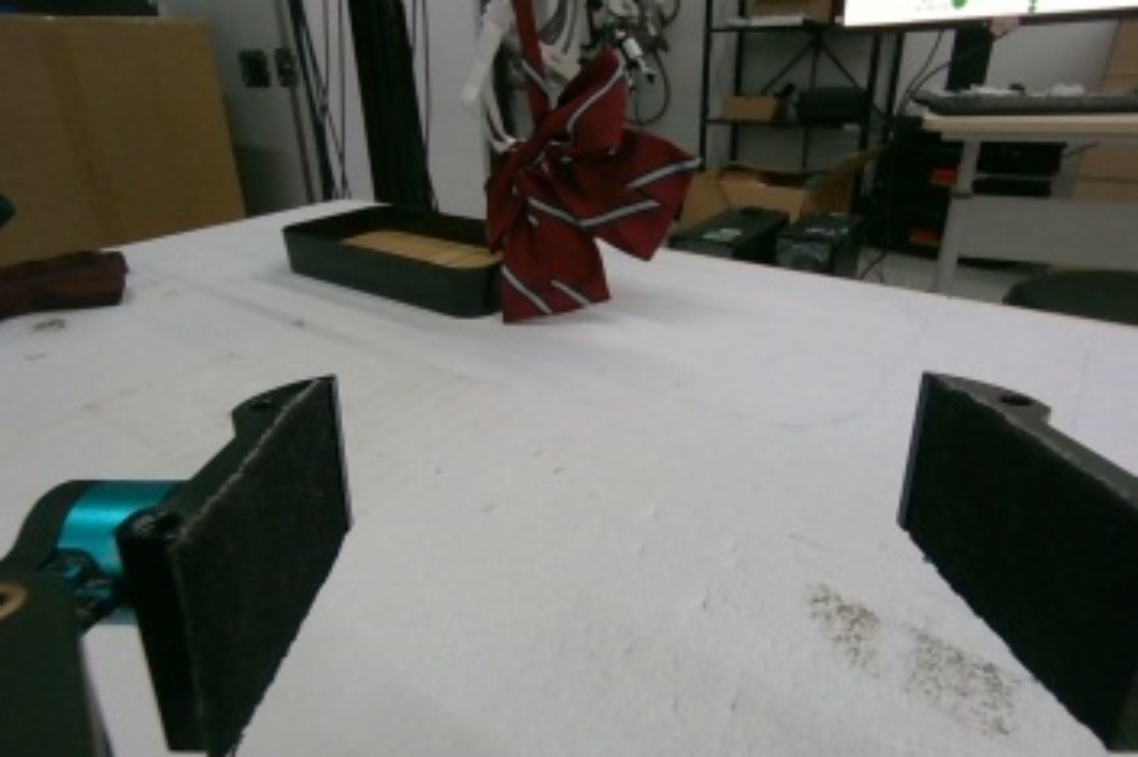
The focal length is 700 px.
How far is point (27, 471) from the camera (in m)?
0.274
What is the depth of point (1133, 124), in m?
1.143
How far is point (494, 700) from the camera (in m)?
0.173
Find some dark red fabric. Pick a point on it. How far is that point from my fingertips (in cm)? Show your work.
Where the fingertips would meet: pixel (606, 439), depth: about 11.2 cm
Dark red fabric: pixel (591, 182), depth: about 37.9 cm
Forward = object depth - fingertip depth = 37.9 - 11.2 = 26.7 cm
Right of the fingertips: about 1.3 cm
Down from the fingertips: about -12.0 cm
Total distance = sqrt(forward^2 + right^2 + down^2) = sqrt(26.7^2 + 1.3^2 + (-12.0)^2) = 29.3 cm
